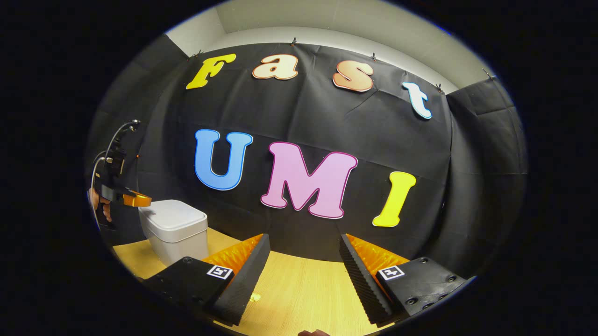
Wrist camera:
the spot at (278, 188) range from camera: 59.5 cm.
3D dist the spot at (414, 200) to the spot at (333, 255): 49.6 cm.
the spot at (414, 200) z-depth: 54.8 cm.
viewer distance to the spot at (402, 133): 54.7 cm.
